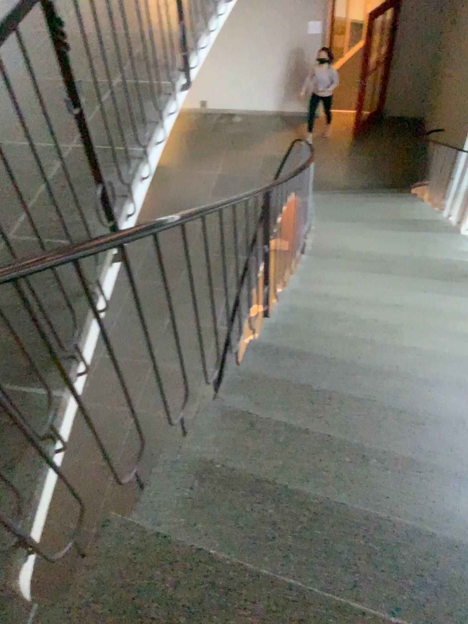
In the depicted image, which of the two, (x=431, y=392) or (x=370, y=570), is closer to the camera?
(x=370, y=570)

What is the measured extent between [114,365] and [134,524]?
0.42 meters

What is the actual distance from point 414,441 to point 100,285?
1.33 metres

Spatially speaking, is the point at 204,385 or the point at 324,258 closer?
the point at 204,385

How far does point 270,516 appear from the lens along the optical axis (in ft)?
4.91

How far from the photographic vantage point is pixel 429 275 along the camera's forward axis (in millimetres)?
4074

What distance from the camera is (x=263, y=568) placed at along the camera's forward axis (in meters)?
1.34

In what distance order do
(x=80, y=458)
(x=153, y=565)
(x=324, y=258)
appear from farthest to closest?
(x=324, y=258) → (x=153, y=565) → (x=80, y=458)

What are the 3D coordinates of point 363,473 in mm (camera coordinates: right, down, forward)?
(439, 564, 1756)

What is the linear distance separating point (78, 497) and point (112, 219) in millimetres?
1240

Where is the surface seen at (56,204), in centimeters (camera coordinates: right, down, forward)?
(-69, -39, 204)

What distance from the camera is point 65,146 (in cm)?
244

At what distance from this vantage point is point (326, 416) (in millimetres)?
2074

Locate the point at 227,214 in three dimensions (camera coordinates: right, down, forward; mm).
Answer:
(-24, -353, 2020)

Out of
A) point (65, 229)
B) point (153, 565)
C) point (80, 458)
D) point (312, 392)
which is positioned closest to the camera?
point (80, 458)

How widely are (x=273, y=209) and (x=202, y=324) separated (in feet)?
4.69

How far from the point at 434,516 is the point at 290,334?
1368 millimetres

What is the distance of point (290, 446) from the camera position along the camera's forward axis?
1838 mm

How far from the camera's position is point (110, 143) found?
98.3 inches

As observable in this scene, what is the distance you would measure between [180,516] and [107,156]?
5.47 feet

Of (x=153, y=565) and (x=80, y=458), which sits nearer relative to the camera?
(x=80, y=458)

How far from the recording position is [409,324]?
121 inches

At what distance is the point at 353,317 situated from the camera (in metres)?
3.14
